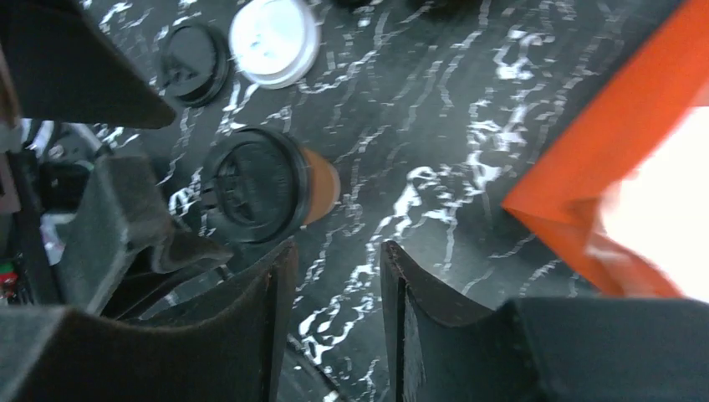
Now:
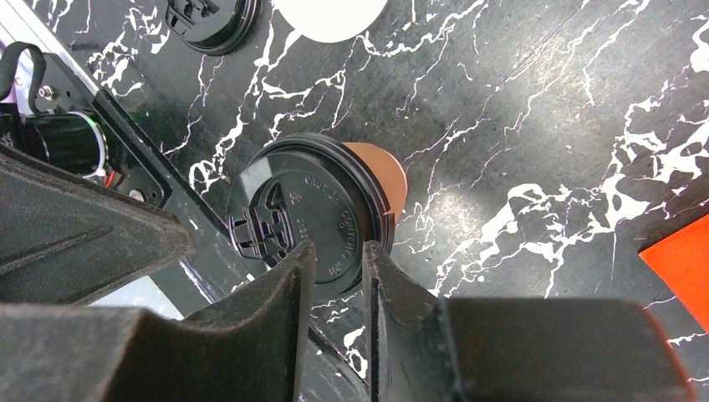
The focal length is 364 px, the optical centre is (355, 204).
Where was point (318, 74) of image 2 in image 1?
[271, 111]
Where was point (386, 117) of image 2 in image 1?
[319, 134]
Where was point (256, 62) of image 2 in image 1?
[226, 108]
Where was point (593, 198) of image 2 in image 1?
[465, 170]
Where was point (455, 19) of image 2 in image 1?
[360, 65]
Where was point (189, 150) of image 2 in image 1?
[172, 182]
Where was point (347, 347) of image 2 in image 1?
[302, 336]
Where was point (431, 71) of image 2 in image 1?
[348, 99]
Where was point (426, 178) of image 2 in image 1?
[351, 174]
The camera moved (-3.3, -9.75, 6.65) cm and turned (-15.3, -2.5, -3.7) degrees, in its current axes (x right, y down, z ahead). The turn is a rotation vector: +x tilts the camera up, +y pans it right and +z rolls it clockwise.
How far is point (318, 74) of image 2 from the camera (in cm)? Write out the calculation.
Match in image 1: (271, 111)
Lens distortion: small
Without the rotation = (271, 111) rotated by (15.3, 2.5, 3.7) degrees = (289, -7)
Disparity in y = -7 − 74 = -81 px
Pixels from centre = -7 − 204 = -211 px
Depth = (focal length × move down − pixels from centre × move ahead) ÷ disparity = (364 × (-9.75) − (-211) × 6.65) ÷ (-81) = (-3549 − (-1403.15)) ÷ (-81) = -2145.85 ÷ (-81) = 26.5 cm
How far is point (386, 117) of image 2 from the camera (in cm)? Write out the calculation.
Match in image 1: (319, 134)
Lens distortion: small
Without the rotation = (319, 134) rotated by (15.3, 2.5, 3.7) degrees = (341, 24)
Disparity in y = 24 − 117 = -93 px
Pixels from centre = 24 − 204 = -180 px
Depth = (focal length × move down − pixels from centre × move ahead) ÷ disparity = (364 × (-9.75) − (-180) × 6.65) ÷ (-93) = (-3549 − (-1197)) ÷ (-93) = -2352 ÷ (-93) = 25.3 cm
